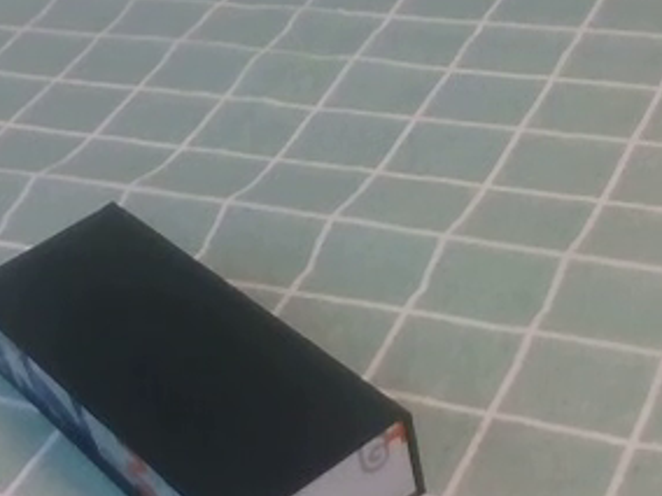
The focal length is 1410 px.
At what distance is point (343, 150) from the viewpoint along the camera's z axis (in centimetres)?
62.2

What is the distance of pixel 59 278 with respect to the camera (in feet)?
1.67

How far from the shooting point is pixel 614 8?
68.0cm

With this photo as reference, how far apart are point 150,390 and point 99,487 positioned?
0.04 meters

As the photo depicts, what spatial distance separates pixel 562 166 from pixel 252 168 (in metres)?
0.14

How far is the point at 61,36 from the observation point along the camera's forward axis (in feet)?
2.45

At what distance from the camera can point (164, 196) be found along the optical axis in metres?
0.61

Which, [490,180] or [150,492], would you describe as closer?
[150,492]

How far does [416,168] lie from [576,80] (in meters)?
0.09

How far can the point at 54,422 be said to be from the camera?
498mm

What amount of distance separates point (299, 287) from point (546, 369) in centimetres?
11.0

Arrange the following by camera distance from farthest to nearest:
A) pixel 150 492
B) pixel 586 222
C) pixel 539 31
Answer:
pixel 539 31 > pixel 586 222 > pixel 150 492

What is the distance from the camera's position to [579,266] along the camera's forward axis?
529 millimetres

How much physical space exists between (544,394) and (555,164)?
13.9cm

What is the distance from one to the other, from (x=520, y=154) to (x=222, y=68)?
173 millimetres

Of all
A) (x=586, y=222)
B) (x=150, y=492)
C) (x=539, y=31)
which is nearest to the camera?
(x=150, y=492)

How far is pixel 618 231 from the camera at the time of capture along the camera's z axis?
54.1cm

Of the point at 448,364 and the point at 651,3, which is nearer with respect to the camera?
the point at 448,364

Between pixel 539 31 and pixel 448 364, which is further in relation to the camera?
pixel 539 31

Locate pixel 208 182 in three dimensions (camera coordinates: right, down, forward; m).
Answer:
(-0.053, -0.028, 0.616)

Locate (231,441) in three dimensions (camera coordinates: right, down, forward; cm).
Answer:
(-3.0, 5.9, 43.0)

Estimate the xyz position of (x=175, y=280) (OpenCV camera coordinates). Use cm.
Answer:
(-5.5, 1.2, 50.0)

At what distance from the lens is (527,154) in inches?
23.39
